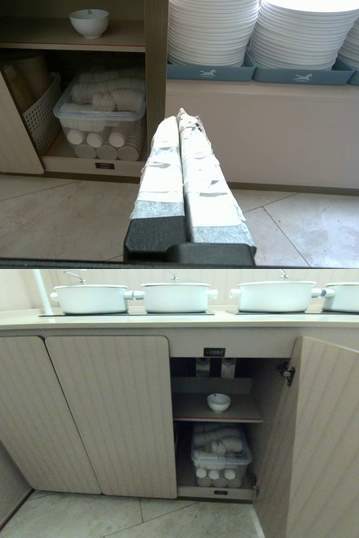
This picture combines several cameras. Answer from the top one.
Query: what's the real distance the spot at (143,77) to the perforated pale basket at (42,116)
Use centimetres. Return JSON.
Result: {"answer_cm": 42.6}
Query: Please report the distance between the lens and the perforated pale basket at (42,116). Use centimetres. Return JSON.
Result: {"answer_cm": 88.3}
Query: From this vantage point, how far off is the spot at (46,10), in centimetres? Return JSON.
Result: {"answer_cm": 86.1}
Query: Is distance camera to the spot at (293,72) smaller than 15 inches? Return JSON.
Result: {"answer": false}
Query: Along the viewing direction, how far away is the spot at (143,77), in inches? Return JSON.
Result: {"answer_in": 39.1}
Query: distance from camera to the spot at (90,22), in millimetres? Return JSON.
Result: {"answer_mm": 669}
